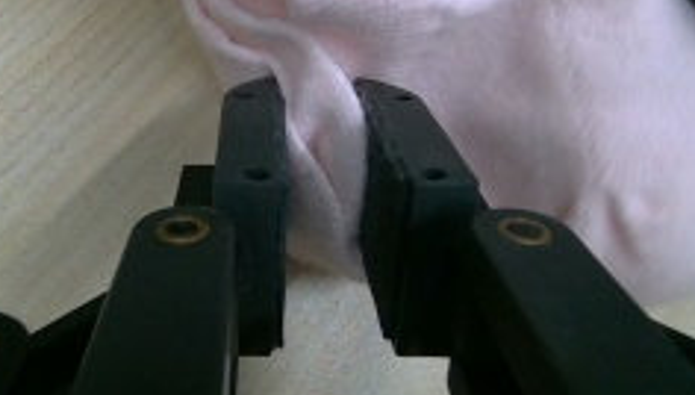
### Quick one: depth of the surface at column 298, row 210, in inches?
3.6 inches.

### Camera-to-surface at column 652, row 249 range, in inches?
3.6 inches.

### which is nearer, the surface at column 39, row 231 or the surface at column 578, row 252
The surface at column 578, row 252.

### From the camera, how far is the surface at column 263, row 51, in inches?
3.7 inches.

